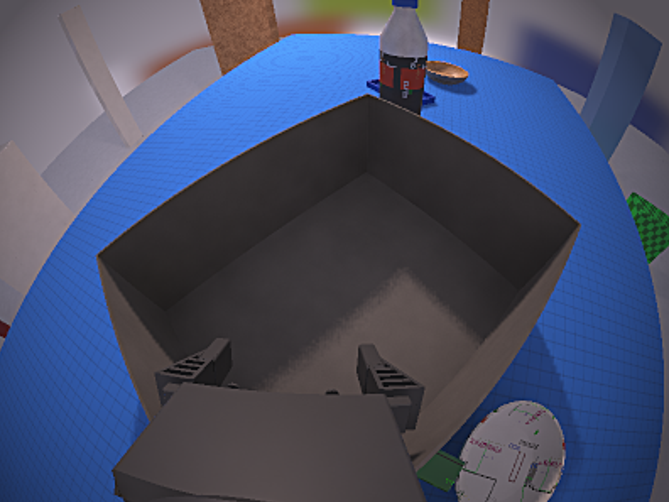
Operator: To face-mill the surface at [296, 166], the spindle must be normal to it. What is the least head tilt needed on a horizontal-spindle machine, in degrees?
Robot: 0°
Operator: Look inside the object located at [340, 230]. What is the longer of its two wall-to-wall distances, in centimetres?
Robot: 25.8cm
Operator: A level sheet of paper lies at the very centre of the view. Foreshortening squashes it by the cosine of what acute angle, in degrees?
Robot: 34°
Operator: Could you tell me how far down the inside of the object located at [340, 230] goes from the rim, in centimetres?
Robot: 9.7cm
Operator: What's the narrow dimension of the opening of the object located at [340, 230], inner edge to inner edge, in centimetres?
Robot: 20.4cm
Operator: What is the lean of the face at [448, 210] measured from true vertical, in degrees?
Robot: 0°
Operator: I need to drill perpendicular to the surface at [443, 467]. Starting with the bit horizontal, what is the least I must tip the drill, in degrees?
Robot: 90°
